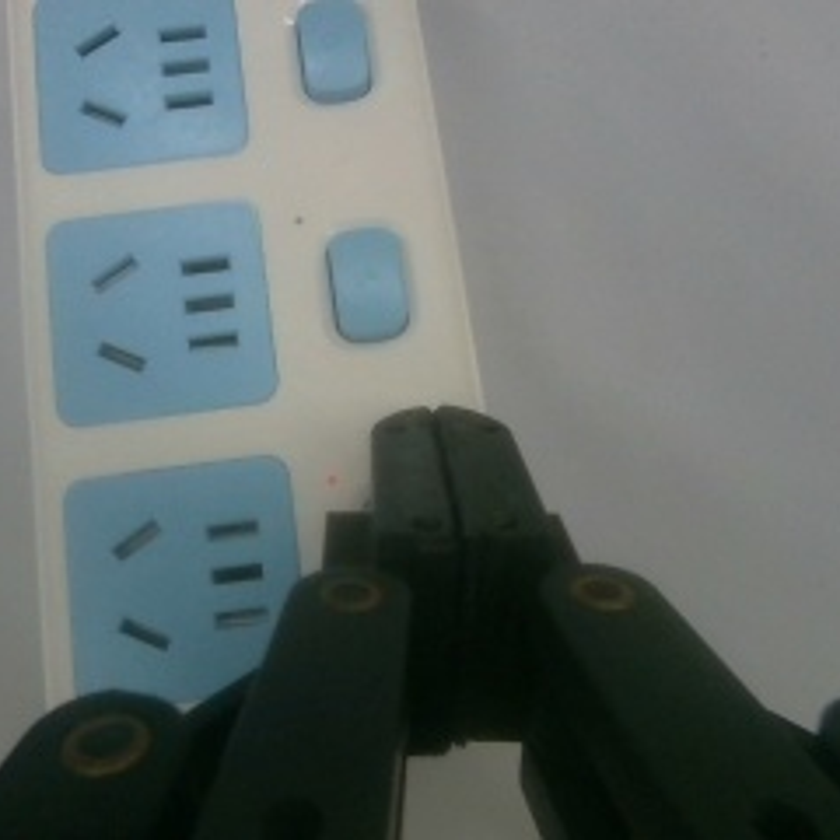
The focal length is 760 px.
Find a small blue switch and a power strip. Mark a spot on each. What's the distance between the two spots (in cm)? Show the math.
Small blue switch: at (365, 253), depth ≈ 12.1 cm
Power strip: at (246, 320), depth ≈ 12.0 cm
Offset across the image ≈ 2.2 cm
Depth offset = 12.1 − 12.0 = 0.1 cm
Straight-line distance = √(offset across the image² + depth offset²) = √(2.2² + 0.1²) = 2.2 cm
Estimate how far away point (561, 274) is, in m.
0.15
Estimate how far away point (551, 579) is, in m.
0.07
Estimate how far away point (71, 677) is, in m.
0.11
